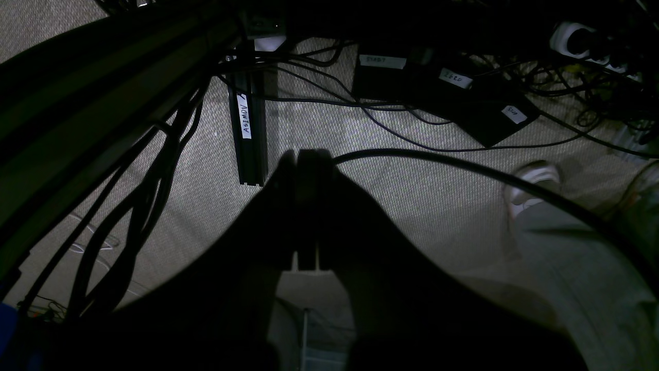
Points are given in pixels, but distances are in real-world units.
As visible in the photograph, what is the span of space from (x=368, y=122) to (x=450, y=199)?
1.024 ft

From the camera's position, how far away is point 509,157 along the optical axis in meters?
0.660

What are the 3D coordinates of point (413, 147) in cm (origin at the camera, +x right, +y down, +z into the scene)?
(19.5, -9.0, 66.5)

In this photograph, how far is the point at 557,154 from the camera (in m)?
0.644

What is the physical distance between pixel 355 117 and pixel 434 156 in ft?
0.698

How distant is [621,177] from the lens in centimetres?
66.9

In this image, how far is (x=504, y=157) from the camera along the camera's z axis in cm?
66.1

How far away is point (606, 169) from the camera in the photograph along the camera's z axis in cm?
65.7

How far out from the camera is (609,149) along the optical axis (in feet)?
2.067

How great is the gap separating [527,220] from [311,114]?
0.599 m

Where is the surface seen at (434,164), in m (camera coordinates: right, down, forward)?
(0.253, -0.053, 0.686)

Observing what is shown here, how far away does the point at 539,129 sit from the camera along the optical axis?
0.612 meters

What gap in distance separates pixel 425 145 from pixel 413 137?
0.036 m

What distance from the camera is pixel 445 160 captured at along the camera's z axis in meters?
0.676

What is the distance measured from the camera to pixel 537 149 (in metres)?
0.641

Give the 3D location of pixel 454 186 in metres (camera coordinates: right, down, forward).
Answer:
(0.318, 0.002, 0.722)

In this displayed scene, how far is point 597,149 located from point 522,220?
0.223 meters

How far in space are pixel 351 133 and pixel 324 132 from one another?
0.064 metres
